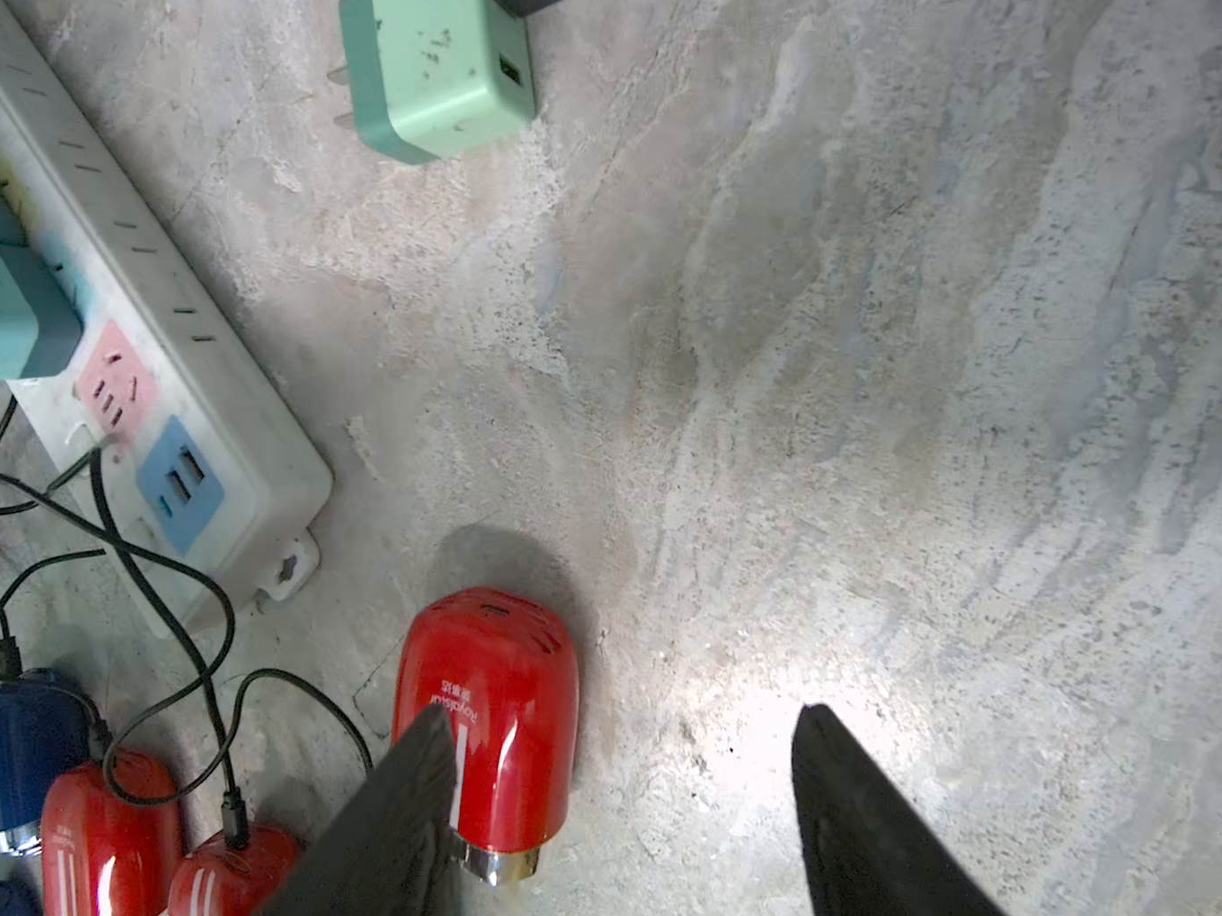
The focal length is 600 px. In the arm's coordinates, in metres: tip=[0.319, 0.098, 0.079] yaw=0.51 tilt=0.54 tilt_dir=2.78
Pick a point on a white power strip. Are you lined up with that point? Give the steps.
White power strip: pixel (218, 478)
Where the gripper would land: (717, 579)
Gap right in the picture ~ -0.156 m
Gap up in the picture ~ 0.020 m
Picture right, in the arm's axes = (cos(yaw), sin(yaw)) = (cos(0.51), sin(0.51)) = (0.873, 0.488)
Picture up, in the arm's axes = (-sin(yaw), cos(yaw)) = (-0.488, 0.873)
Move = gap right * picture right + gap up * picture up = -0.156 * (0.873, 0.488) + 0.020 * (-0.488, 0.873) = (-0.146, -0.059) m
Target = tip + move = (0.319, 0.098) + (-0.146, -0.059) = (0.173, 0.039) m
Length of the move = sqrt((-0.146)**2 + (-0.059)**2) = 0.157 m
Lined up (within 0.02 m)? 0.157 >= 0.02, so no
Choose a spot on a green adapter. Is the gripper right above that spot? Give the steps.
Green adapter: pixel (436, 50)
Where the gripper would land: (717, 579)
Gap right in the picture ~ -0.071 m
Gap up in the picture ~ 0.133 m
Picture right, in the arm's axes = (cos(yaw), sin(yaw)) = (cos(0.51), sin(0.51)) = (0.873, 0.488)
Picture up, in the arm's axes = (-sin(yaw), cos(yaw)) = (-0.488, 0.873)
Move = gap right * picture right + gap up * picture up = -0.071 * (0.873, 0.488) + 0.133 * (-0.488, 0.873) = (-0.127, 0.081) m
Target = tip + move = (0.319, 0.098) + (-0.127, 0.081) = (0.192, 0.179) m
Length of the move = sqrt((-0.127)**2 + 0.081**2) = 0.151 m
Lined up (within 0.02 m)? 0.151 >= 0.02, so no
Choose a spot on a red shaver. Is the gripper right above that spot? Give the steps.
Red shaver: pixel (489, 652)
Where the gripper would land: (717, 579)
Gap right in the picture ~ -0.056 m
Gap up in the picture ~ -0.018 m
Picture right, in the arm's axes = (cos(yaw), sin(yaw)) = (cos(0.51), sin(0.51)) = (0.873, 0.488)
Picture up, in the arm's axes = (-sin(yaw), cos(yaw)) = (-0.488, 0.873)
Move = gap right * picture right + gap up * picture up = -0.056 * (0.873, 0.488) + (-0.018) * (-0.488, 0.873) = (-0.040, -0.043) m
Target = tip + move = (0.319, 0.098) + (-0.040, -0.043) = (0.279, 0.055) m
Length of the move = sqrt((-0.040)**2 + (-0.043)**2) = 0.059 m
Lined up (within 0.02 m)? 0.059 >= 0.02, so no
